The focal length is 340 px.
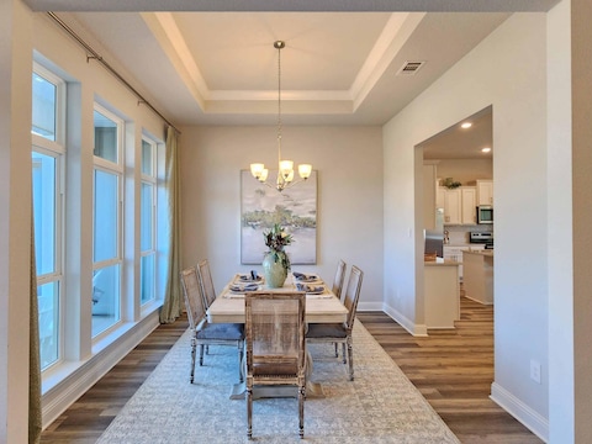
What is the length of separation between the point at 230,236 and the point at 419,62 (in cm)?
344

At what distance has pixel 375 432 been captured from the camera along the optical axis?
230 cm

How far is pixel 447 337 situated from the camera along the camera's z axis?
167 inches

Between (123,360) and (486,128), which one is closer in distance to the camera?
(123,360)

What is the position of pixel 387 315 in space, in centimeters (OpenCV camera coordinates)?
(135, 139, 515)

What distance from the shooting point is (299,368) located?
2229 mm

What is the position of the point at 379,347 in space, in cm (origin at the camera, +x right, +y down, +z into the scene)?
(91, 140, 384)

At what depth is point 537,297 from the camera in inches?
95.6

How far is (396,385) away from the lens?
296 cm

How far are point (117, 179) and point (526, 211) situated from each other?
3.79 m

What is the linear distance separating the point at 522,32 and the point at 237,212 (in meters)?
3.93

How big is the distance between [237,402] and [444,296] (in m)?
3.07

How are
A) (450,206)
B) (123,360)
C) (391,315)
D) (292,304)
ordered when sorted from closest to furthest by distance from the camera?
1. (292,304)
2. (123,360)
3. (391,315)
4. (450,206)

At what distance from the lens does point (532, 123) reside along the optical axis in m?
2.43

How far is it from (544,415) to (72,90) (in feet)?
13.8

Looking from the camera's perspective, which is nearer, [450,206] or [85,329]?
[85,329]

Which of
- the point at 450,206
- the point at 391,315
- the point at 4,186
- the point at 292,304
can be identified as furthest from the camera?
the point at 450,206

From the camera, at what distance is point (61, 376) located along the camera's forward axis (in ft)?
7.91

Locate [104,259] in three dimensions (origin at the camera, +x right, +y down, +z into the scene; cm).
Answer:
(-198, 39, 335)

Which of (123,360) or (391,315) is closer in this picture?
(123,360)

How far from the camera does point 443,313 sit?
14.8 feet

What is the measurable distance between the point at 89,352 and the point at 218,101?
3.42 meters

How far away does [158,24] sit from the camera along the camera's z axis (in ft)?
8.89
